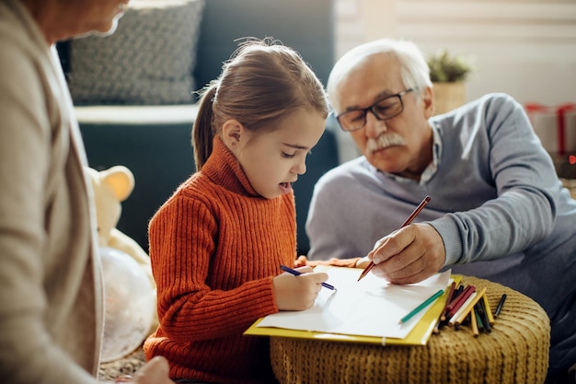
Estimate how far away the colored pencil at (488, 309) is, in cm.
97.3
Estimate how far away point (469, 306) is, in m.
0.984
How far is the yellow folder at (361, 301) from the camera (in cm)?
87.9
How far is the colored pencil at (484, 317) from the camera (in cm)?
95.8
